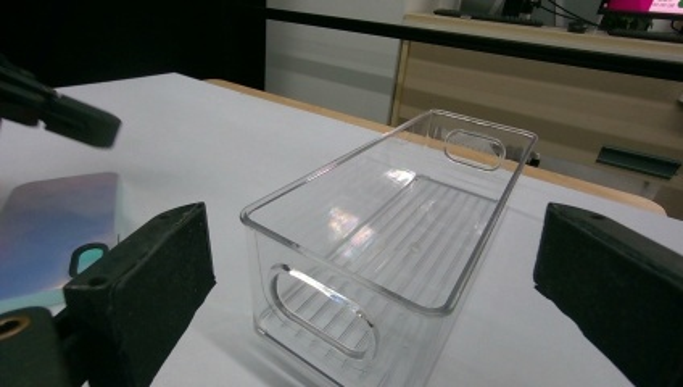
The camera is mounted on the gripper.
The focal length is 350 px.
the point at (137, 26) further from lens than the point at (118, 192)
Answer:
yes
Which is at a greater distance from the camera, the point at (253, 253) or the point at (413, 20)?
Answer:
the point at (413, 20)
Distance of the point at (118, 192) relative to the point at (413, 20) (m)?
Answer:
about 1.37 m
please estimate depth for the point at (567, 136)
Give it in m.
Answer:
about 1.26 m
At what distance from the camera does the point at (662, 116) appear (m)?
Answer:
about 1.09 m
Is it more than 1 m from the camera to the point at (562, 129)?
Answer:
yes
